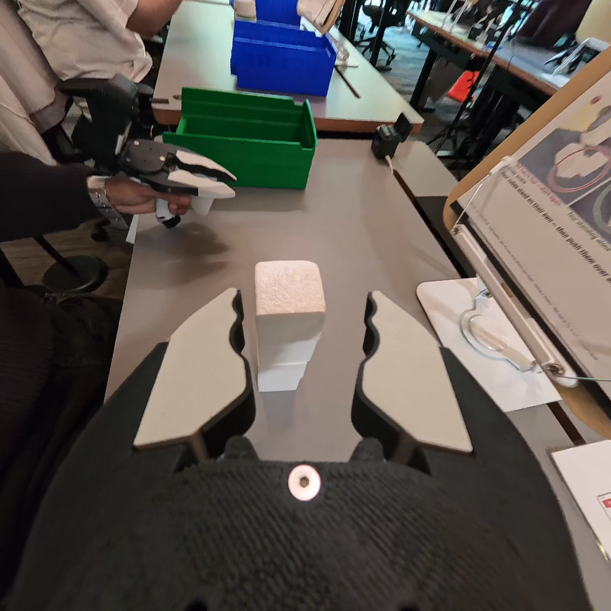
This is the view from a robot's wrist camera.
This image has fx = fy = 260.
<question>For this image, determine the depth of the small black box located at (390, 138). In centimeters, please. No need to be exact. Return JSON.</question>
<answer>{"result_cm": 66}</answer>
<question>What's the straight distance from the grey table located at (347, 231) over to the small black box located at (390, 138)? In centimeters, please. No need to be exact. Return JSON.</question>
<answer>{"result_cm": 34}</answer>
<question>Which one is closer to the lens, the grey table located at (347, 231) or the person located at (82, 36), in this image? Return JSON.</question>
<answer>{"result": "grey table"}</answer>
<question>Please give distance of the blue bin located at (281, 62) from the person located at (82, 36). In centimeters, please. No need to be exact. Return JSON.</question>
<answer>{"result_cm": 61}</answer>
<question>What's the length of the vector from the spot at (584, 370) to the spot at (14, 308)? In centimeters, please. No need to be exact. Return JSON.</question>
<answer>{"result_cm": 61}</answer>
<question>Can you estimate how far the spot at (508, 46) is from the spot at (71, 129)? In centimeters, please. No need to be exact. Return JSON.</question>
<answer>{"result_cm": 300}</answer>
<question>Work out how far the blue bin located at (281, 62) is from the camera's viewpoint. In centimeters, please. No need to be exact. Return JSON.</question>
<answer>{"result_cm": 71}</answer>
